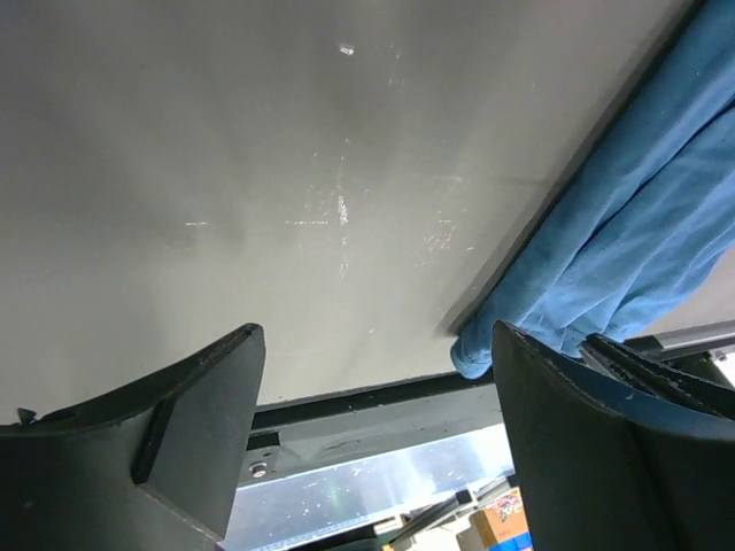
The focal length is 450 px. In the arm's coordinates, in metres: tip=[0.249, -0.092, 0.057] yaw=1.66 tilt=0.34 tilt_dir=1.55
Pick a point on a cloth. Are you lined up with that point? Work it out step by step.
Cloth: pixel (639, 230)
Where the gripper would land: (337, 236)
Gap right in the image ≈ 0.143 m
Gap up in the image ≈ -0.029 m
Image right, in the arm's axes = (cos(yaw), sin(yaw)) = (cos(1.66), sin(1.66)) = (-0.089, 0.996)
Image up, in the arm's axes = (-sin(yaw), cos(yaw)) = (-0.996, -0.089)
Move = gap right × image right + gap up × image up = 0.143 × (-0.089, 0.996) + (-0.029) × (-0.996, -0.089) = (0.016, 0.145) m
Goal = tip + move = (0.249, -0.092) + (0.016, 0.145) = (0.265, 0.053) m
Distance to move = √(0.016² + 0.145²) = 0.146 m
Lined up (within 0.02 m)? 0.146 ≥ 0.02, so no
